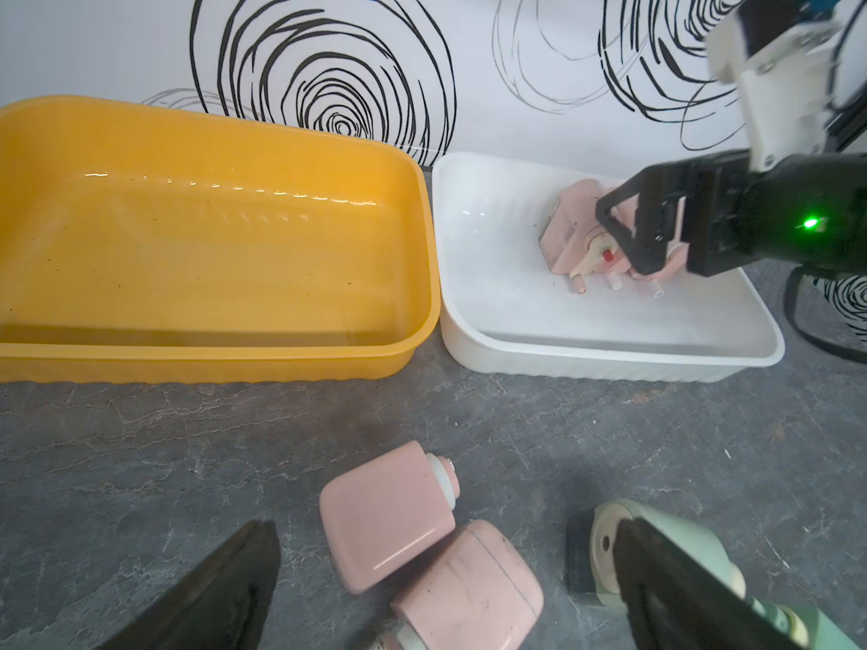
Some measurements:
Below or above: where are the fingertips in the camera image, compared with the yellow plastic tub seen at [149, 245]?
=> below
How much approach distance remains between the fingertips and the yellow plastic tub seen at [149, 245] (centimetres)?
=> 27.0cm
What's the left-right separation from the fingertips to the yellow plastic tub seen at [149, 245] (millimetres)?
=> left 273mm
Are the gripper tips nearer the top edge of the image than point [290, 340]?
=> no
